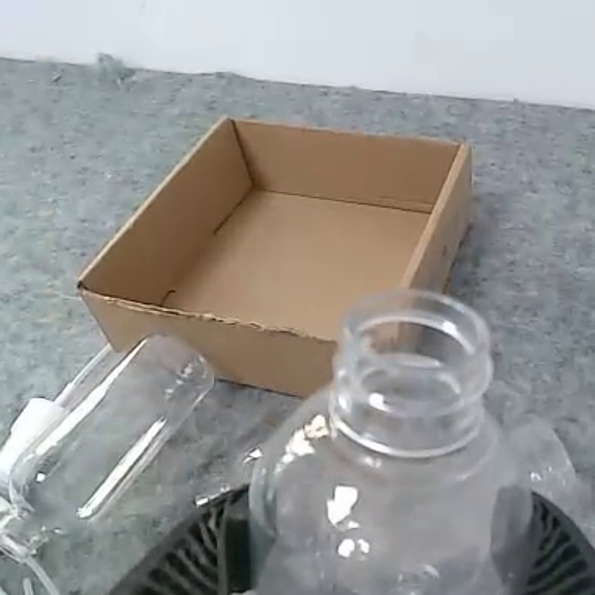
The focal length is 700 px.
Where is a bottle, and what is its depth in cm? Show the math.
Position in the image: (386, 506)
Edges: (251, 511), (527, 524)
Size in pixels = √((527 - 251)² + (524 - 511)²) = 276 px
Physical size ≈ 4.6 cm
Depth = focal length × physical size / size in pixels = 700 × 4.6 / 276 = 11.7 cm
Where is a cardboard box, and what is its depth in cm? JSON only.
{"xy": [280, 224], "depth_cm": 43.5}
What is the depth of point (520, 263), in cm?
39.7
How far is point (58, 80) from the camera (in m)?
0.596
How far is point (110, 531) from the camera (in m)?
0.302
